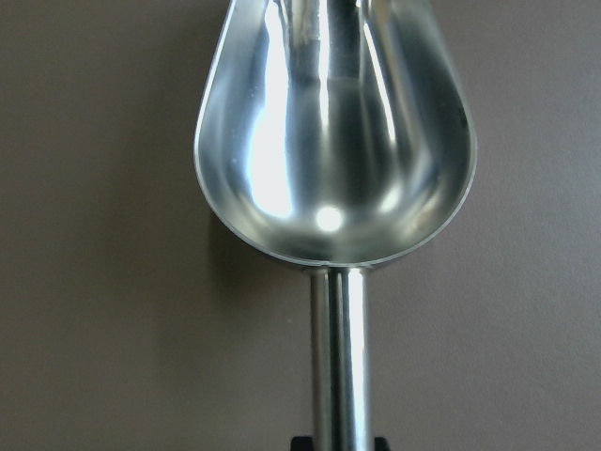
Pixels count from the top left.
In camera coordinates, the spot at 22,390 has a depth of 179 millimeters.
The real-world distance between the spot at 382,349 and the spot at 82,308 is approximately 127 millimeters.
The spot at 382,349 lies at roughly 179 millimeters from the camera.
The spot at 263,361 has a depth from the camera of 179 millimeters.
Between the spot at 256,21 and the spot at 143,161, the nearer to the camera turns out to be the spot at 256,21.
